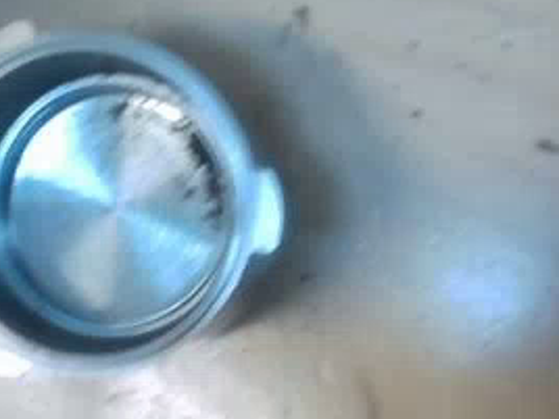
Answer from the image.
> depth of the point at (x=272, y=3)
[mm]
The point at (x=272, y=3) sits about 247 millimetres away.
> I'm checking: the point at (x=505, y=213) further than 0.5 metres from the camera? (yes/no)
No
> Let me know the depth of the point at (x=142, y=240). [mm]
Approximately 235 millimetres.
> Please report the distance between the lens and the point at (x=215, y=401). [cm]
Close to 24.8 centimetres.
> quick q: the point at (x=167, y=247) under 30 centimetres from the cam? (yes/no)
Yes
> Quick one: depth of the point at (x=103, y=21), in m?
The camera is 0.256 metres from the point at (x=103, y=21).
